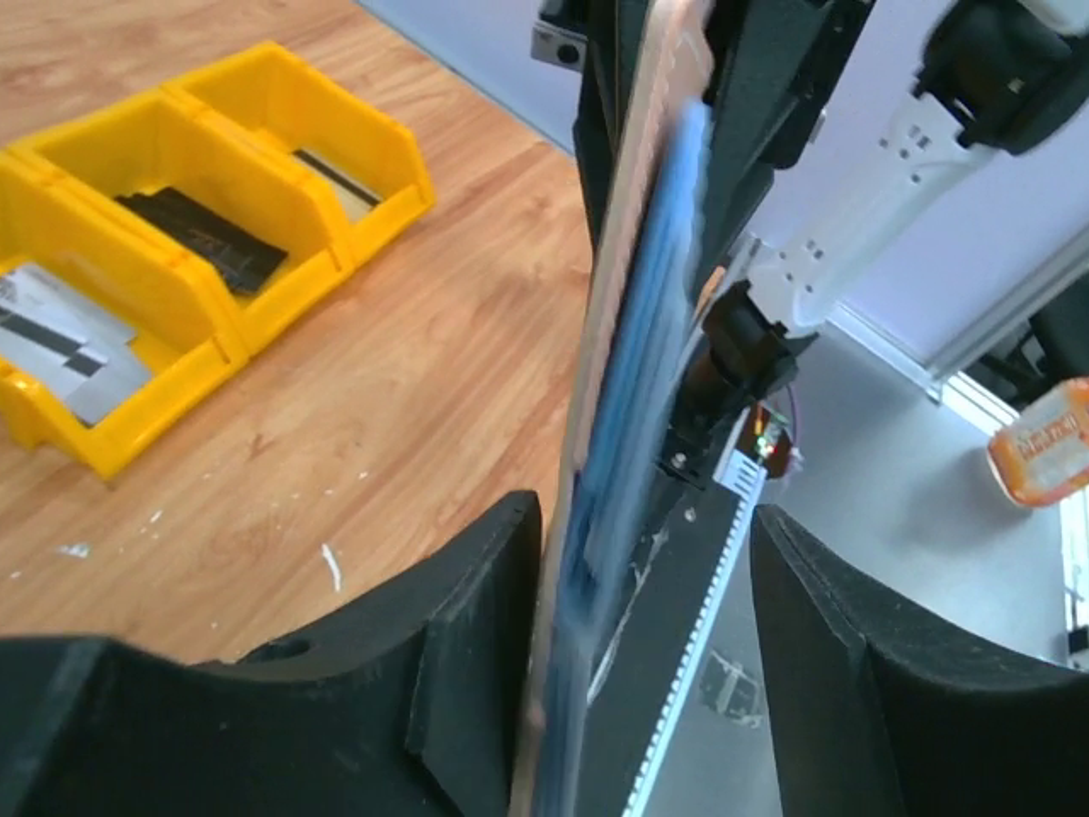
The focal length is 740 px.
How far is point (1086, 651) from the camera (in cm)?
74.7
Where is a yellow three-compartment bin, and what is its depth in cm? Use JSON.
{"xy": [206, 137], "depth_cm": 53.4}
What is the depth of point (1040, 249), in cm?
79.6
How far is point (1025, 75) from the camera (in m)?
0.432
